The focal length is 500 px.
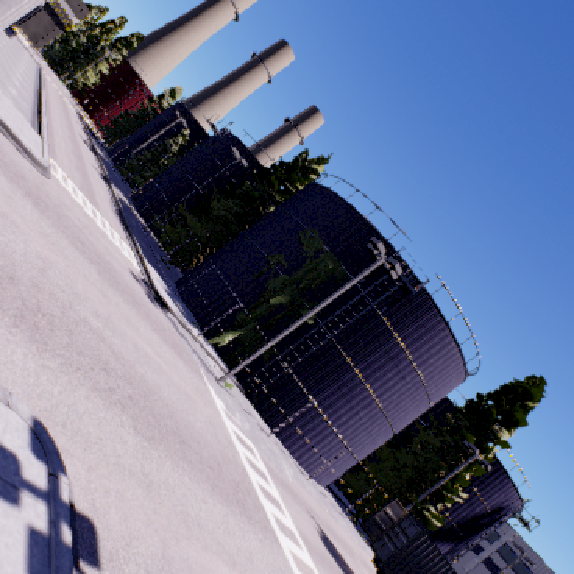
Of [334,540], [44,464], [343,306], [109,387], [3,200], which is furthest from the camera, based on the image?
[343,306]

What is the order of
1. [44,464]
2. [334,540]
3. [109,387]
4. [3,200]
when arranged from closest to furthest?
1. [44,464]
2. [109,387]
3. [3,200]
4. [334,540]

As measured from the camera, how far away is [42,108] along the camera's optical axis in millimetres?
32316

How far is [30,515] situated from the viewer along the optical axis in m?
5.30

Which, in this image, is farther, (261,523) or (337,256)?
(337,256)

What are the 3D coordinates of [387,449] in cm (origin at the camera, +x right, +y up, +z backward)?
(797, -1302, -3998)

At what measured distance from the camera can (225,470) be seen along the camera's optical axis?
48.6 feet

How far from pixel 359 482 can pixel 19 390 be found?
3409cm

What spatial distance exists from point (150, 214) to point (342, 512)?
103 ft

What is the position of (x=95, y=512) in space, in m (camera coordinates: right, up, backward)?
(-2.75, -3.25, -7.03)

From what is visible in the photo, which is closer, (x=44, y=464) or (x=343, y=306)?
(x=44, y=464)

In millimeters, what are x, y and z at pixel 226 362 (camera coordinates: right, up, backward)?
(-3543, -4472, -29107)

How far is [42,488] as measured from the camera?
5.81m

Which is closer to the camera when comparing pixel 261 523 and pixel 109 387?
pixel 109 387

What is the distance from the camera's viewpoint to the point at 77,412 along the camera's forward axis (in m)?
8.56

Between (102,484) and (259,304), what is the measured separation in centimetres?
2239

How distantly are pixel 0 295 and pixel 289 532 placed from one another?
12.6 metres

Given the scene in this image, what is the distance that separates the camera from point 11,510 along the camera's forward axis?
5.09 m

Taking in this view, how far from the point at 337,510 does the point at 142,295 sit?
66.1 feet

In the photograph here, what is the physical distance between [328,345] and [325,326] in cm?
110

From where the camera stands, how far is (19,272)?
1048cm

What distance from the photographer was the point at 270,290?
3020 cm

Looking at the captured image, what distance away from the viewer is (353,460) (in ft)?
109
